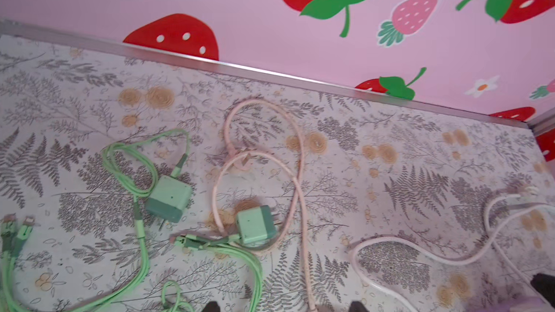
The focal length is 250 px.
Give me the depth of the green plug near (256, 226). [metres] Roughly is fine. I'd say 0.32 metres.
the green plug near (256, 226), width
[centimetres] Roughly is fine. I'd put it at 5 centimetres.
